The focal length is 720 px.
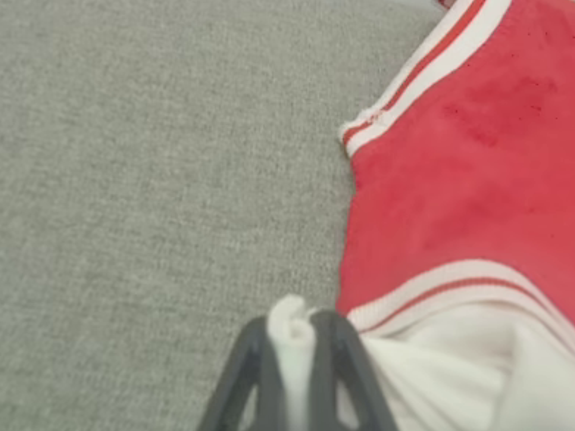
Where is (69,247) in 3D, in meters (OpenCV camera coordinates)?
(-0.052, 0.008, 0.175)

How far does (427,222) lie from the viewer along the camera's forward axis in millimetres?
187

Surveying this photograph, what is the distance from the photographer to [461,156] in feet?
0.711

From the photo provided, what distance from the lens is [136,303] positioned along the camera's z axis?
0.543ft

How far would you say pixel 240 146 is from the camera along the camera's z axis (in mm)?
215

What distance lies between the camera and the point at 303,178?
20.9cm

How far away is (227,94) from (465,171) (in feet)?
0.261

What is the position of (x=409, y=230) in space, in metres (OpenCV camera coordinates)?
(0.032, 0.004, 0.187)

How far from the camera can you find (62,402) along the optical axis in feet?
0.475

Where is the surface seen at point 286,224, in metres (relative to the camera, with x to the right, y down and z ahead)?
(0.000, 0.002, 0.193)

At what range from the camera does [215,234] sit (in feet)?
0.608

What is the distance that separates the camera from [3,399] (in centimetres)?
14.4

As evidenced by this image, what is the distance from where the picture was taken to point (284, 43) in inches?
10.70
